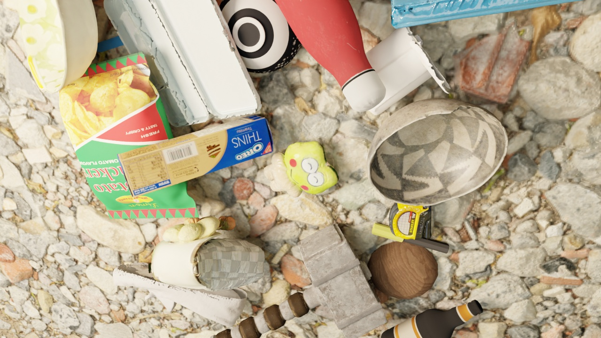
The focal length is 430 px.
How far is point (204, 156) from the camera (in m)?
0.58
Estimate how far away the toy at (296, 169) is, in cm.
66.2
